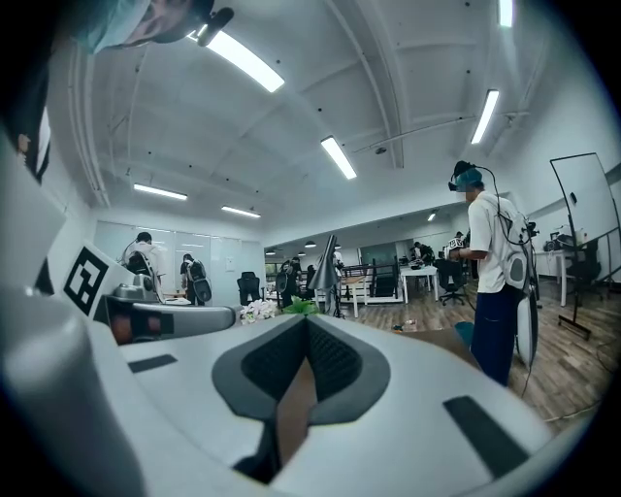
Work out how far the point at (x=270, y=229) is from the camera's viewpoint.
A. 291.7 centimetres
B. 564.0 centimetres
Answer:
B
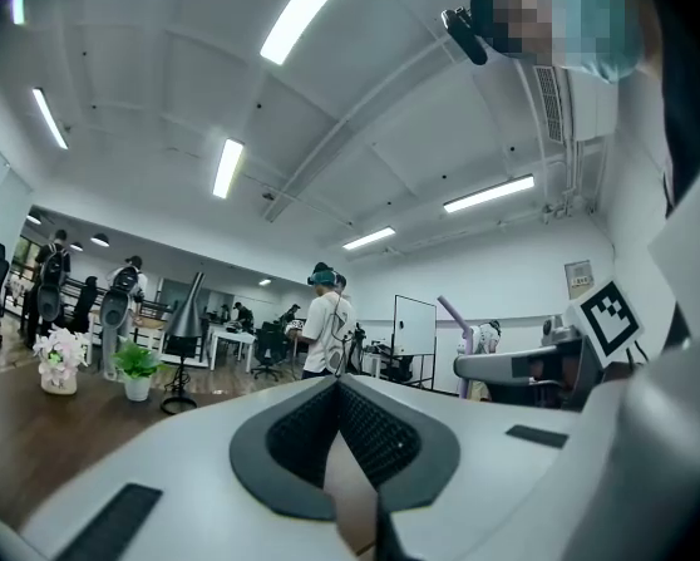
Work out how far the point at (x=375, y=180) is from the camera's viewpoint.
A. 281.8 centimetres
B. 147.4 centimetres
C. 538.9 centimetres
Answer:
A
